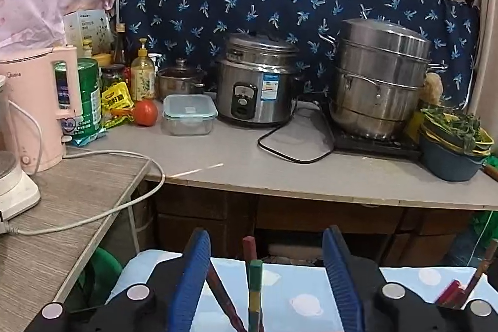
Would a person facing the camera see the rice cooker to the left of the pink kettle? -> yes
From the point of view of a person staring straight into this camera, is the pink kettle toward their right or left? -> right
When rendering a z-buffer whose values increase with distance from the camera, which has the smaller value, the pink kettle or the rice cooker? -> the pink kettle
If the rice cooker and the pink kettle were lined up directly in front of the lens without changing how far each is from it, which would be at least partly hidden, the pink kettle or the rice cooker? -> the rice cooker
